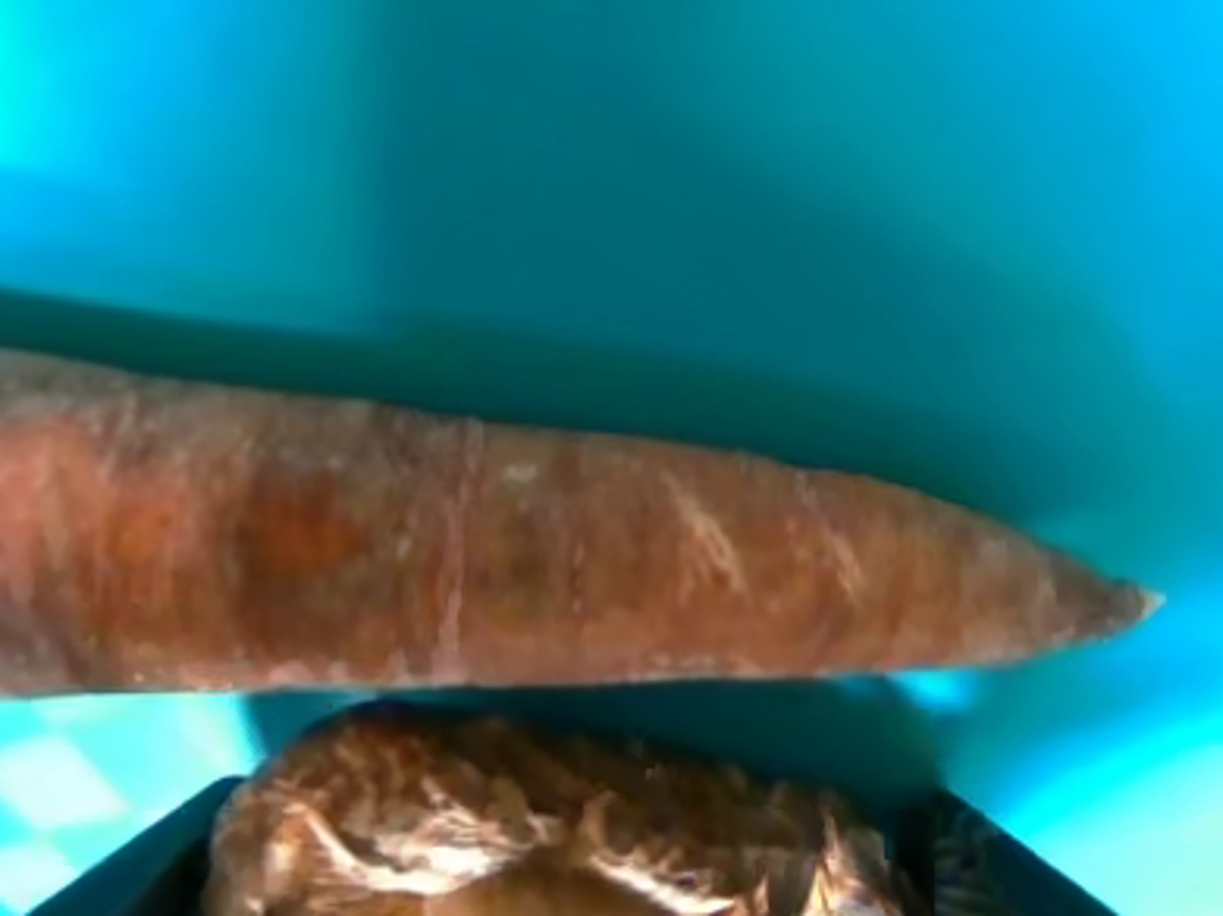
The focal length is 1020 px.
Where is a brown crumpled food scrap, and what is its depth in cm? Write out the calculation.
Pixel: (559, 879)
Edges: (208, 870), (895, 870)
Size in the image = 895 - 208 = 687 px
Physical size ≈ 5.5 cm
Depth = focal length × physical size / size in the image = 1020 × 5.5 / 687 = 8.2 cm
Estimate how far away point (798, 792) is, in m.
0.09
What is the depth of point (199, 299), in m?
0.07
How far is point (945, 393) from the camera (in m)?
0.07
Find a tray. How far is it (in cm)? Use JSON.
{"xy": [1212, 189], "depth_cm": 6.4}
